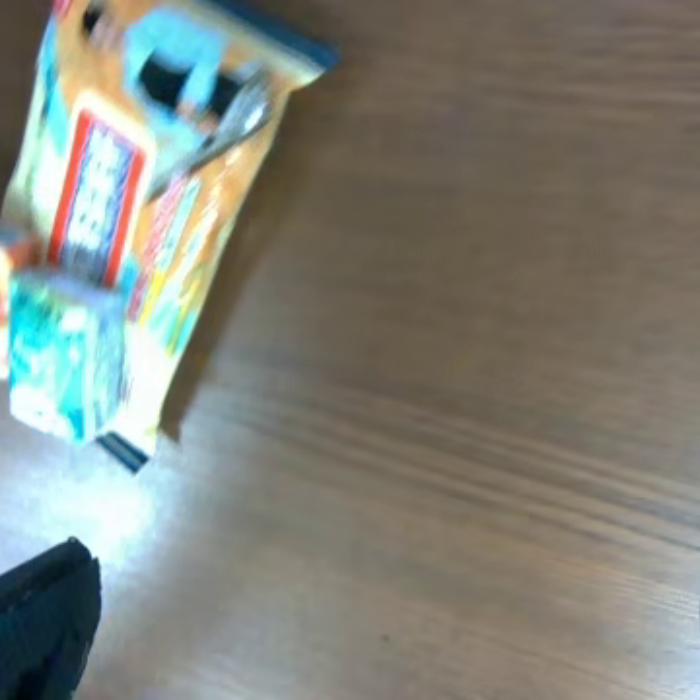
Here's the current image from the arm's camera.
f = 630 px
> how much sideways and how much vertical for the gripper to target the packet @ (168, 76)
Left: 96 millimeters, then up: 66 millimeters
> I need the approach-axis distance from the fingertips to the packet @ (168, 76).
Approximately 209 millimeters
